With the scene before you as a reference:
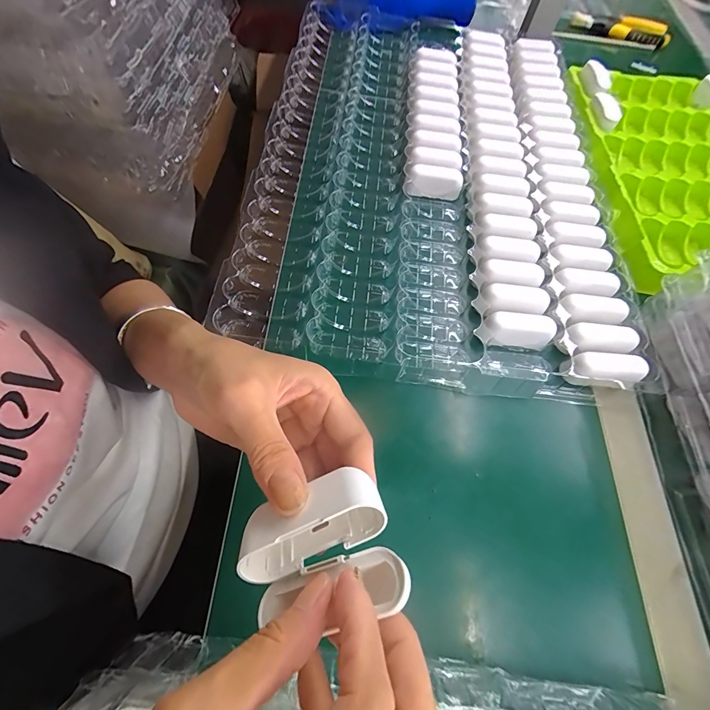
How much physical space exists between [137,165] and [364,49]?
546 millimetres

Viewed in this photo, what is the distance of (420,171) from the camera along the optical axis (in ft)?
1.252

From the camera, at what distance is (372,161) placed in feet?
1.399

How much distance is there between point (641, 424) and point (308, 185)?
407 millimetres

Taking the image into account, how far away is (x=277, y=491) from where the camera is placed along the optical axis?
15.1cm

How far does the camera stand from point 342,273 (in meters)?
0.343

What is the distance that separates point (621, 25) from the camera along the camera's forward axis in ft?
1.911

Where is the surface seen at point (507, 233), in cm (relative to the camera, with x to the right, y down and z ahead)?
(15.4, -12.3, 35.4)

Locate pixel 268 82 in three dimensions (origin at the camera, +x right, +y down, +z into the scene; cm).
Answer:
(-24.9, -77.9, 100.3)

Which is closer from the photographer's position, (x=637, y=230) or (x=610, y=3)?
(x=637, y=230)

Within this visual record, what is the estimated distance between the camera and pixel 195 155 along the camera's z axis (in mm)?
848

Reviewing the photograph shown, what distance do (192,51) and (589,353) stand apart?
1.029 meters

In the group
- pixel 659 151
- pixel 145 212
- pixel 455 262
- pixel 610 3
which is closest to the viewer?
pixel 455 262

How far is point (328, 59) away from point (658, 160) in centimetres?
47.3

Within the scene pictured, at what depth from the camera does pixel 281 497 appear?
0.149 m

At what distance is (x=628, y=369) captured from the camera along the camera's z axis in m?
0.291

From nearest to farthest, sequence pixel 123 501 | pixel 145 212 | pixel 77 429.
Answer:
pixel 77 429 < pixel 123 501 < pixel 145 212

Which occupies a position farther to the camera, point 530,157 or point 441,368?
point 530,157

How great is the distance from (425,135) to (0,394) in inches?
17.45

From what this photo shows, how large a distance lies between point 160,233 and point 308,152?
72.7 cm

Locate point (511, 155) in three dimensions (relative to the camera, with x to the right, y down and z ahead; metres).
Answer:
(0.182, -0.232, 0.408)

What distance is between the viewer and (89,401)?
0.243 m

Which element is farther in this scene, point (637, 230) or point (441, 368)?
point (637, 230)
